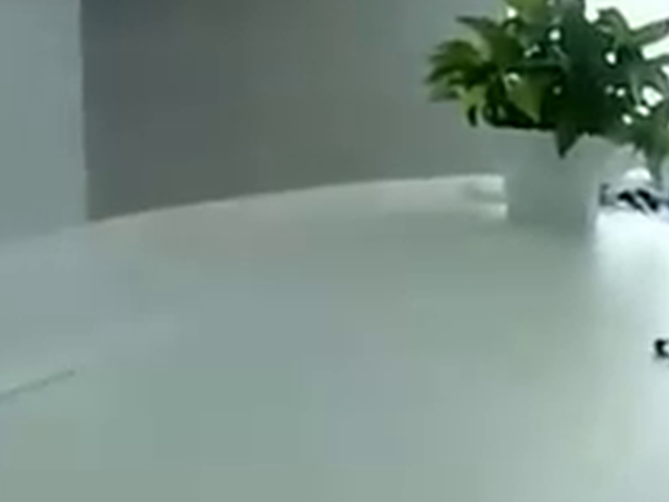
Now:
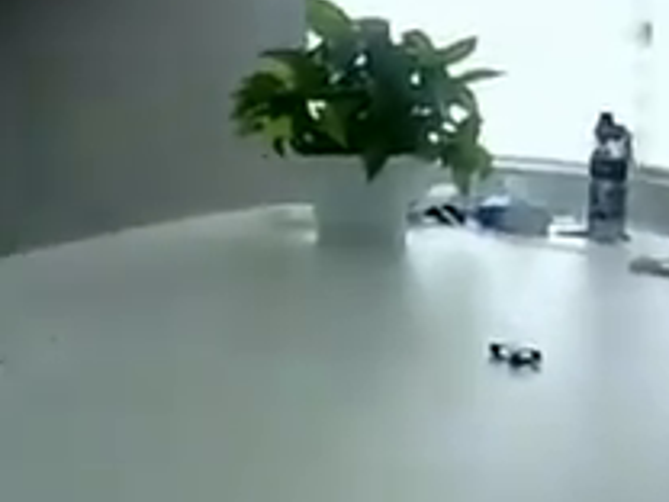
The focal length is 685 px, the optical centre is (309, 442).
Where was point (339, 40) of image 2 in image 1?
[533, 13]
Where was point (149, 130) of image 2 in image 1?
[346, 91]
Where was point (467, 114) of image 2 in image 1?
[662, 97]
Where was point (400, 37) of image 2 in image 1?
[595, 14]
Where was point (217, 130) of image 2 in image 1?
[412, 94]
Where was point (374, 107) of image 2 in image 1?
[568, 84]
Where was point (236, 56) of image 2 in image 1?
[432, 22]
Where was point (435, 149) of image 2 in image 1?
[628, 132]
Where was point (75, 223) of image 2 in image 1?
[270, 178]
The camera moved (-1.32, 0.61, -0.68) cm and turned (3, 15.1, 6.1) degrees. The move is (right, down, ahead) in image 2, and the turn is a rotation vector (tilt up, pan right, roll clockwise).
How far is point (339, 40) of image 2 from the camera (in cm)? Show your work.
Match in image 1: (533, 13)
Lens distortion: too large to triangulate
Depth ≈ 93.4 cm
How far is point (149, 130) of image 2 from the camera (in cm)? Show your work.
Match in image 1: (346, 91)
Lens distortion: too large to triangulate
Depth ≈ 267.8 cm
